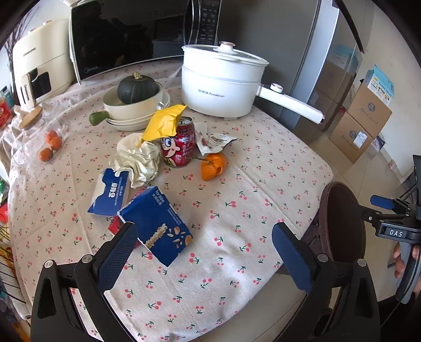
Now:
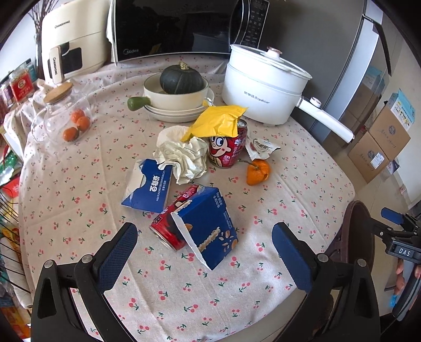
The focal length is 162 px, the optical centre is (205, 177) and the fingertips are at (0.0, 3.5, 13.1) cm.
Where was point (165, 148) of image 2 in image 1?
[120, 156]
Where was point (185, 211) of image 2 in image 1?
[125, 211]
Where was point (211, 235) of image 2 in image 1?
[157, 232]
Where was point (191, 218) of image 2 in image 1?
[133, 216]
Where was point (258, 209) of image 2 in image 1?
[214, 204]
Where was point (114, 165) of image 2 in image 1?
[82, 178]
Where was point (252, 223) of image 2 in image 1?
[207, 218]
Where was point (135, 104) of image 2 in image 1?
[95, 119]
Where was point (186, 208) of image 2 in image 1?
[127, 207]
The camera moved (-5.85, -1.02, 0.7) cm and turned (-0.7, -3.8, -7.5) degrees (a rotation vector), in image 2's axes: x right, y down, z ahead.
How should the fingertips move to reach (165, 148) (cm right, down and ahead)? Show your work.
In image 1: (120, 156)
Lens distortion: too large to triangulate
Estimated depth: about 24.0 cm
Right of the camera: about -6.1 cm
Down from the camera: about -4.4 cm
From the fingertips = (right, down, depth) - fingertips = (-6.1, -4.4, 24.0) - (0.0, 3.5, 13.1) = (-6.1, -7.9, 10.9) cm
Would the fingertips close on that exact spot? no
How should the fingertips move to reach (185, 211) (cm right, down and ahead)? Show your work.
In image 1: (125, 211)
Lens distortion: too large to triangulate
Estimated depth: about 15.2 cm
Right of the camera = (x - centre x) * depth / focal length = (185 - 205) * 15.2 / 162 = -1.9 cm
Down from the camera = (y - centre y) * depth / focal length = (211 - 177) * 15.2 / 162 = 3.2 cm
From the fingertips = (right, down, depth) - fingertips = (-1.9, 3.2, 15.2) - (0.0, 3.5, 13.1) = (-1.9, -0.3, 2.1) cm
Would the fingertips close on that exact spot? no
